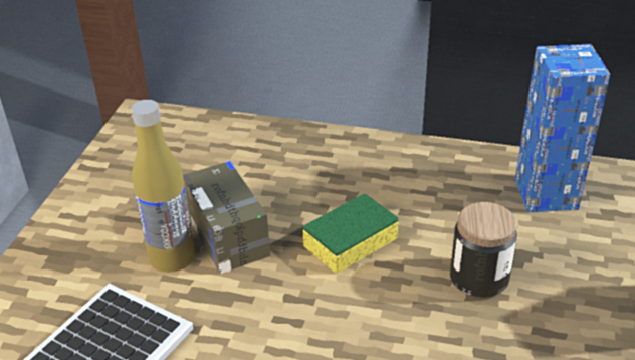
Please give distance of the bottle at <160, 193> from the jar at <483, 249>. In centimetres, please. As the crow flies, the bottle at <160, 193> to the jar at <483, 249> is 38.5cm.
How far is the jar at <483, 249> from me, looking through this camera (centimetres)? The distance between the lens and the jar at <483, 249> is 95.9cm.
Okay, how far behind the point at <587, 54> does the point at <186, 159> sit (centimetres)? Taking the point at <587, 54> as the reference, the point at <186, 159> is farther away by 20.8cm.
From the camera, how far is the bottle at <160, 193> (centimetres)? Relative to the camera, the bottle at <160, 193> sits at a depth of 97.9cm.
